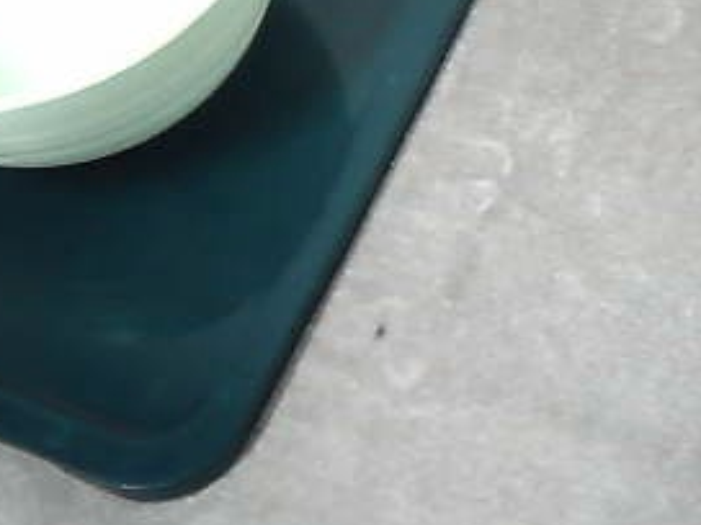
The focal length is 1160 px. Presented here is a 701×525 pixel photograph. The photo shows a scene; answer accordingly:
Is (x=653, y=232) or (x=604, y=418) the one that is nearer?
(x=604, y=418)

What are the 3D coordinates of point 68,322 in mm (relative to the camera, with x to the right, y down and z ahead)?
(-72, 16, 302)

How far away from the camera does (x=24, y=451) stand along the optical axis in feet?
0.952

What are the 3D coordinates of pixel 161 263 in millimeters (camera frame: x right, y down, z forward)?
(-49, 1, 307)

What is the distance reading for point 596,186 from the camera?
30.3cm

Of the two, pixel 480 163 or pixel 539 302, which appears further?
pixel 480 163

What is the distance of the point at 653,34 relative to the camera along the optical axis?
32.4 centimetres

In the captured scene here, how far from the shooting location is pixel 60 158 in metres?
0.287

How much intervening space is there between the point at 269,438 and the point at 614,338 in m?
0.088

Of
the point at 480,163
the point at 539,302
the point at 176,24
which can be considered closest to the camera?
the point at 176,24

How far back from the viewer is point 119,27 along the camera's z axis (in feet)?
1.122

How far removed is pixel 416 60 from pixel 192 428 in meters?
0.119

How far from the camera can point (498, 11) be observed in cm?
33.5

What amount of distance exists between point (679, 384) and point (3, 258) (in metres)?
0.177

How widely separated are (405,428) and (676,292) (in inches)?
2.95

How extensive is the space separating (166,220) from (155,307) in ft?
0.086

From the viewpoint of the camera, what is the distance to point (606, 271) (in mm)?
291

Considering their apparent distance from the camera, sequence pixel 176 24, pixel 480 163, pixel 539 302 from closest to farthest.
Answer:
pixel 176 24
pixel 539 302
pixel 480 163

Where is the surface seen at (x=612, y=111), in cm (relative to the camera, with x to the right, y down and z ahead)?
(7.0, -4.0, 31.4)

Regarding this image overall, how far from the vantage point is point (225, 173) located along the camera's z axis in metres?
0.318

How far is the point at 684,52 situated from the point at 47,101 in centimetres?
16.7

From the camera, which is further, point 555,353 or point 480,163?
point 480,163

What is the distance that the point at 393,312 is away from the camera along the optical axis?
0.967ft
